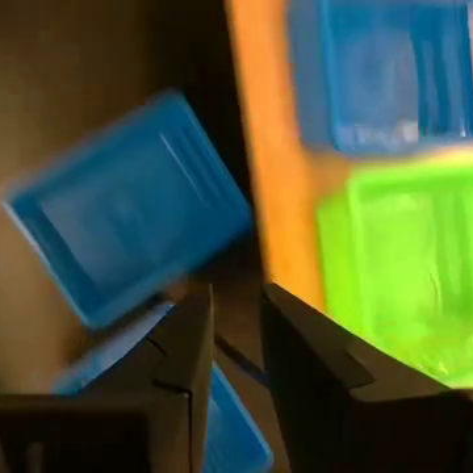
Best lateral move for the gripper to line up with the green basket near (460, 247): right.
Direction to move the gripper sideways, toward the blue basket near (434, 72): right.
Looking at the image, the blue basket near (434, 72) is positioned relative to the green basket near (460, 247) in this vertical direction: up.
